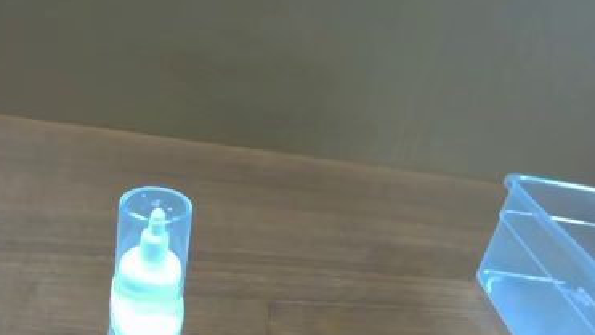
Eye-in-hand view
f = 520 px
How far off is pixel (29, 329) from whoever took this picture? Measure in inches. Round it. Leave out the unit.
12
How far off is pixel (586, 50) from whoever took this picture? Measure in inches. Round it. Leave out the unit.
25
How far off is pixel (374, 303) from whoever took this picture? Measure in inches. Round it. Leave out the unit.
16
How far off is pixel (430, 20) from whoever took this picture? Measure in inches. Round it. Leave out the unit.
23
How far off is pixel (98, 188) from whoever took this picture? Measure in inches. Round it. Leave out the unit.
19
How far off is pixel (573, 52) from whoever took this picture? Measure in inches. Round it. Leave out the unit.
25
